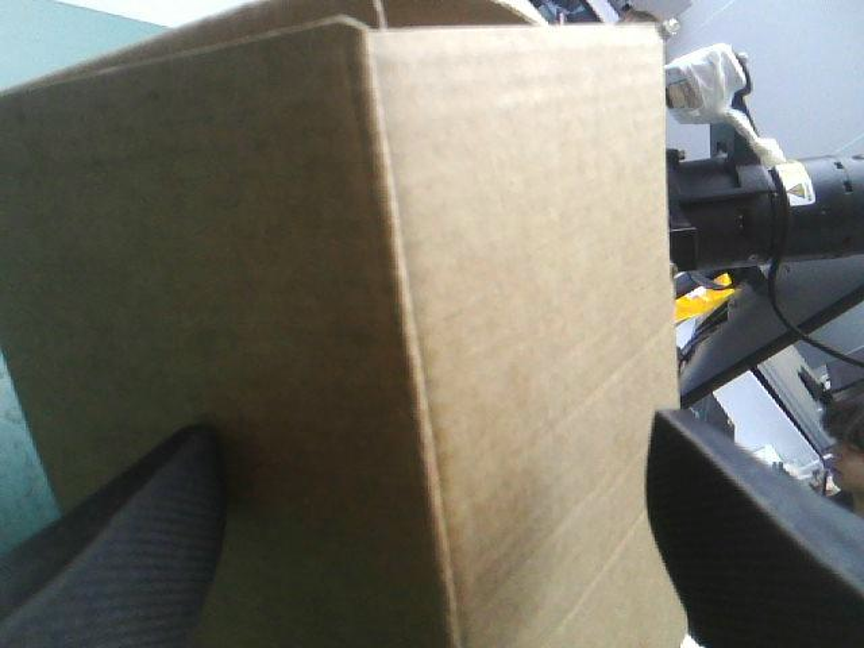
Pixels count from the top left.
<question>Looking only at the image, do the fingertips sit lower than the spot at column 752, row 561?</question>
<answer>no</answer>
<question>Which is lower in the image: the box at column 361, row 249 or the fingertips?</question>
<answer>the fingertips</answer>
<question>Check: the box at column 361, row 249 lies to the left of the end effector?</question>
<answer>yes</answer>
